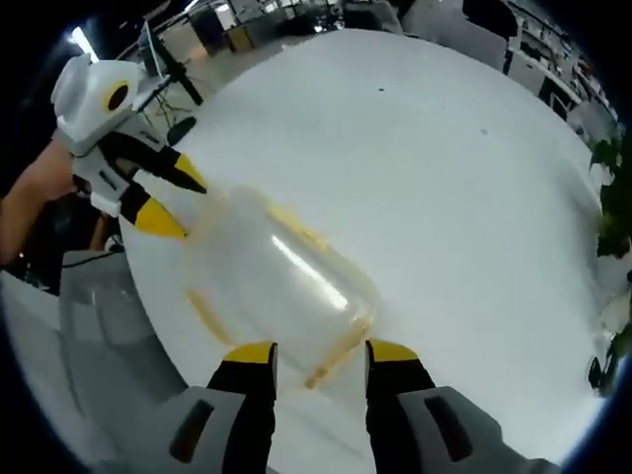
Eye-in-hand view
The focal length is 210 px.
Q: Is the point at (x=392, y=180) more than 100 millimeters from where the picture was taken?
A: yes
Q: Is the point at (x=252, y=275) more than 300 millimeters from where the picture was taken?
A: no
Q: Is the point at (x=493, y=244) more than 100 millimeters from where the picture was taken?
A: yes
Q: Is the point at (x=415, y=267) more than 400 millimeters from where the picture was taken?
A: no
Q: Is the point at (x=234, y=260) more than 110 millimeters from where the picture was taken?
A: yes
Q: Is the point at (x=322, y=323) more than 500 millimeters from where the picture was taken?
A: no
